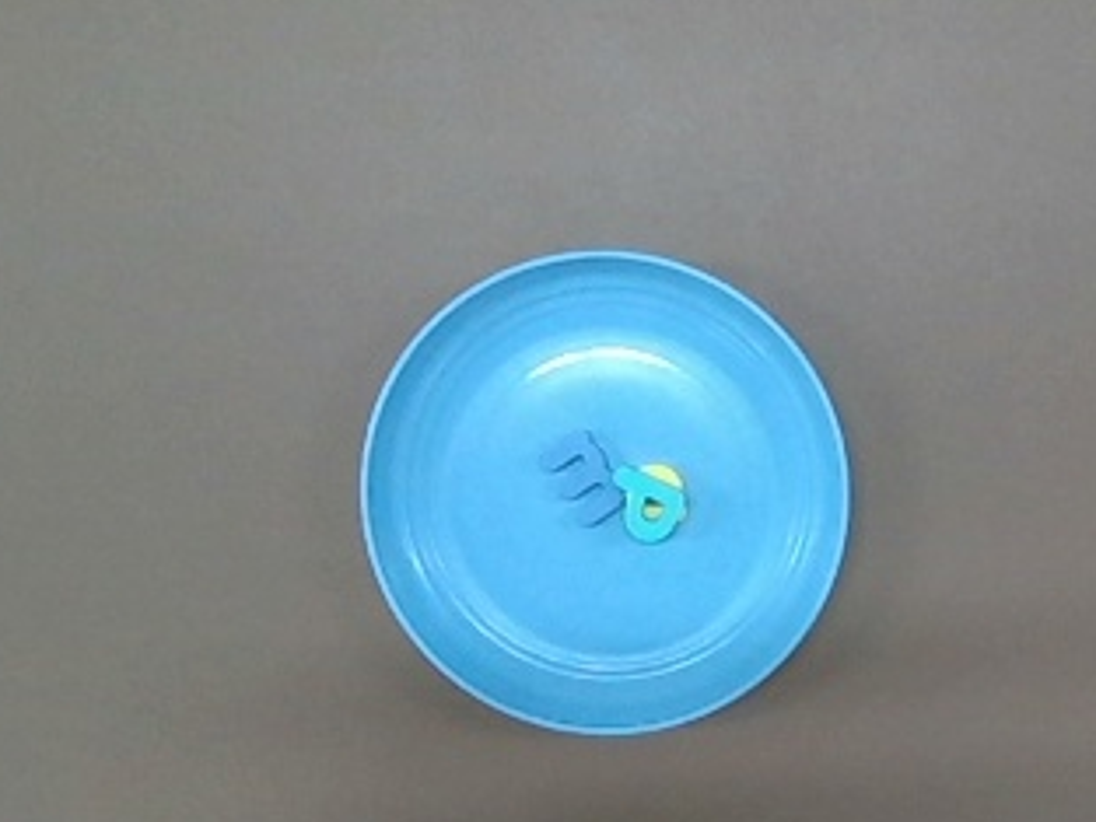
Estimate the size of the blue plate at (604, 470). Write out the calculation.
Physical size ≈ 19.6 cm
Edge pixels: (362, 493), (849, 493)
Apparent size = 849 - 362 = 487 px
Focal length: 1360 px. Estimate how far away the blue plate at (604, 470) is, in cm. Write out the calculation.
Depth = focal length × physical size / apparent size = 1360 × 19.6 / 487 = 54.7 cm
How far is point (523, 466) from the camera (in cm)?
56.3
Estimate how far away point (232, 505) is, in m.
0.57
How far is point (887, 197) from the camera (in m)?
0.56
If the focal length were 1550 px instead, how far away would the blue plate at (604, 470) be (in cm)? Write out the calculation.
Depth = focal length × physical size / apparent size = 1550 × 19.6 / 487 = 62.4 cm
